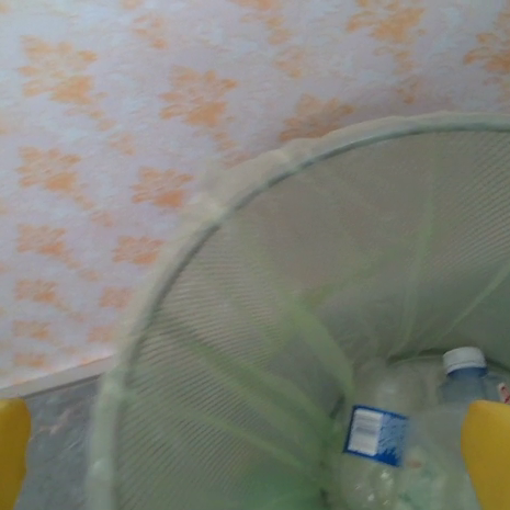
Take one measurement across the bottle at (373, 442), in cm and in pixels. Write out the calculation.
Real size ≈ 4.6 cm
Opposite edges: (346, 437), (403, 449)
Size in pixels = √((403 - 346)² + (449 - 437)²) = 58 px
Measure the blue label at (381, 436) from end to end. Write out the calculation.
Real size ≈ 4.5 cm
Opposite edges: (349, 429), (405, 441)
Size in pixels = √((405 - 349)² + (441 - 429)²) = 57 px
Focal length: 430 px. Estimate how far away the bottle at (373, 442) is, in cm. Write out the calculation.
Distance from the camera = focal length · real size / size in pixels = 430 · 4.6 / 58 = 34.1 cm
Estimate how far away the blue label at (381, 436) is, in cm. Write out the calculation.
Distance from the camera = focal length · real size / size in pixels = 430 · 4.5 / 57 = 33.9 cm
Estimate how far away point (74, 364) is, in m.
0.646
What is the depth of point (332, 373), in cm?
38.2
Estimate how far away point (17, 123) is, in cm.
31.7
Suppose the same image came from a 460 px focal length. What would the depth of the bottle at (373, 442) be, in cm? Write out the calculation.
Distance from the camera = focal length · real size / size in pixels = 460 · 4.6 / 58 = 36.5 cm
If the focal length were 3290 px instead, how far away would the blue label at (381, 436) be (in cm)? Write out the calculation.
Distance from the camera = focal length · real size / size in pixels = 3290 · 4.5 / 57 = 259.7 cm
